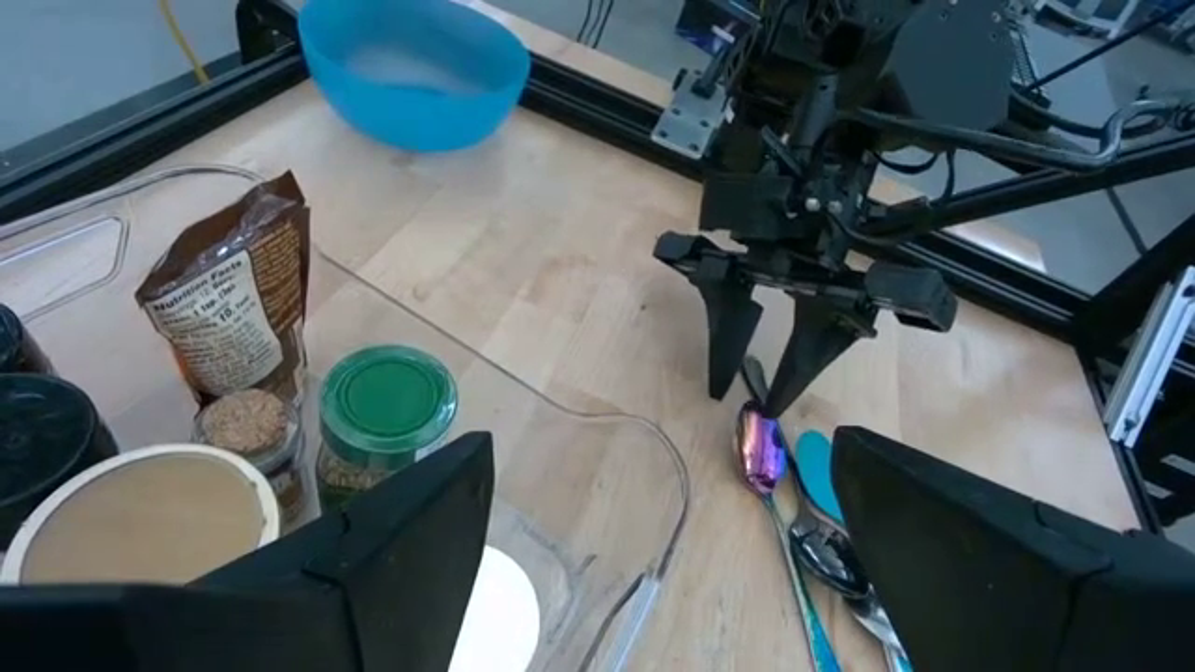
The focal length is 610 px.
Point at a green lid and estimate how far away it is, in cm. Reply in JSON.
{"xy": [387, 398], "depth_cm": 20.0}
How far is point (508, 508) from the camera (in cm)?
30.4
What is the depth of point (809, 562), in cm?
32.0
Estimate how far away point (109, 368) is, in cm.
29.4
